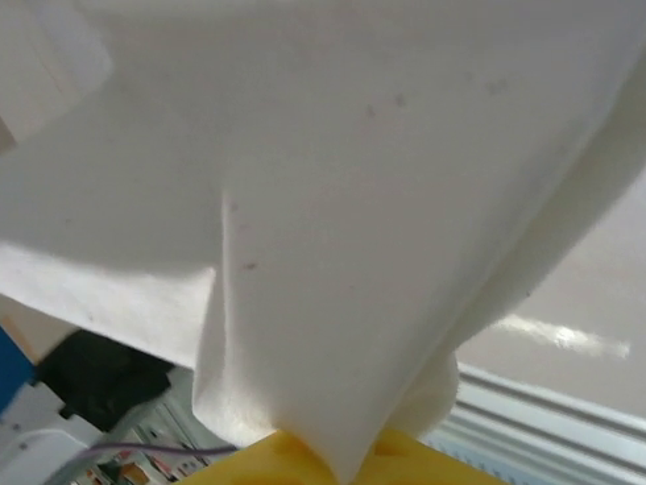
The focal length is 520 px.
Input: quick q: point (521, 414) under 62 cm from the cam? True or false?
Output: True.
